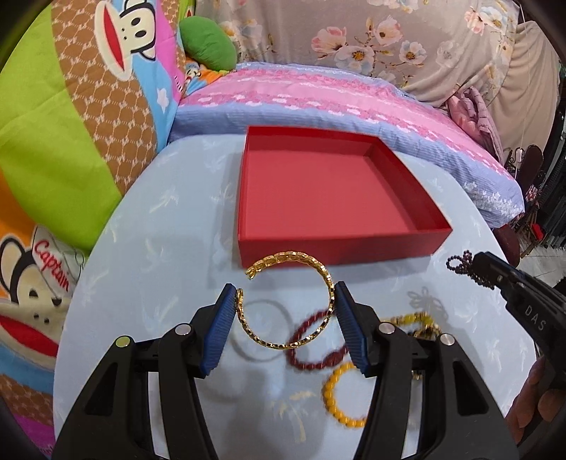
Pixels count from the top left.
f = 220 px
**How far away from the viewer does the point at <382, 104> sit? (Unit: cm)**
62.8

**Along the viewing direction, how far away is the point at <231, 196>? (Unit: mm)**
279

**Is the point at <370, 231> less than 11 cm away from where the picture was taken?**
Nope

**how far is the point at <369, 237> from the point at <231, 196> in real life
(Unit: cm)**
18.0

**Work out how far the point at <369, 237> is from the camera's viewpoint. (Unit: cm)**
18.5

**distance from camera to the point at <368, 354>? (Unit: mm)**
62

